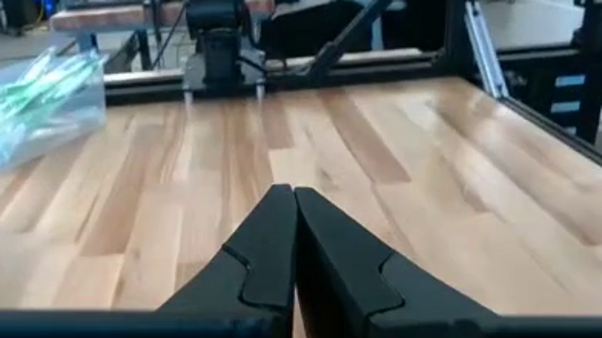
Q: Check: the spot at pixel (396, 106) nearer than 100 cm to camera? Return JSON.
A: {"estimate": true}
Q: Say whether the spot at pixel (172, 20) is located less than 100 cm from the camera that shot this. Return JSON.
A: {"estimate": false}
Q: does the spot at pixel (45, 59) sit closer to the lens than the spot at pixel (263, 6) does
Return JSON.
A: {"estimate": true}
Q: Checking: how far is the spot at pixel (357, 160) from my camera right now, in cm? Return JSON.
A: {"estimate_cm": 55.5}
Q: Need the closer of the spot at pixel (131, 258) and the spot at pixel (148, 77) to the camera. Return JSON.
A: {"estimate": "spot at pixel (131, 258)"}
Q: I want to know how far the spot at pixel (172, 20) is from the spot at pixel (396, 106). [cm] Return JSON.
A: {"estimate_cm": 133.7}
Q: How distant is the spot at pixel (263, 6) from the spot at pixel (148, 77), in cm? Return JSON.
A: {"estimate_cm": 111.0}
